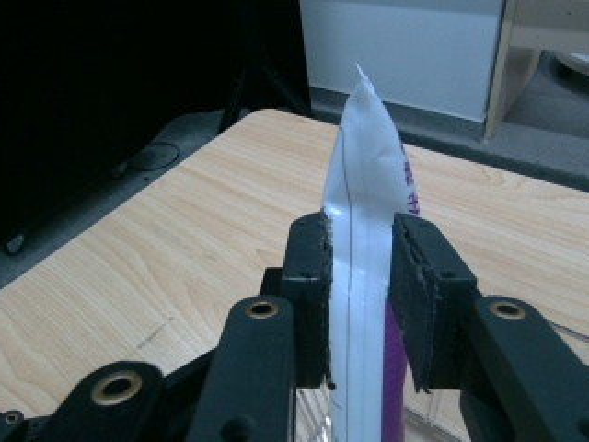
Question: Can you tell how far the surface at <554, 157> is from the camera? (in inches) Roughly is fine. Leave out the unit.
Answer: 48

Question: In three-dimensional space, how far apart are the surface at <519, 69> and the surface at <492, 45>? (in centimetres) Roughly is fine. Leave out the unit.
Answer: 28

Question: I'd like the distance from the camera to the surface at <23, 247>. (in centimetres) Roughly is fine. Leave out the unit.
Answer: 141

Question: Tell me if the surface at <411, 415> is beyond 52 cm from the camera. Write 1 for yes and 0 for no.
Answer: 0

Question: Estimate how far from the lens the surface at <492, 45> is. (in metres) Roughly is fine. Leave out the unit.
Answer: 1.15

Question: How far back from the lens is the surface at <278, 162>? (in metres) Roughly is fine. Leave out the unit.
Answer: 0.41

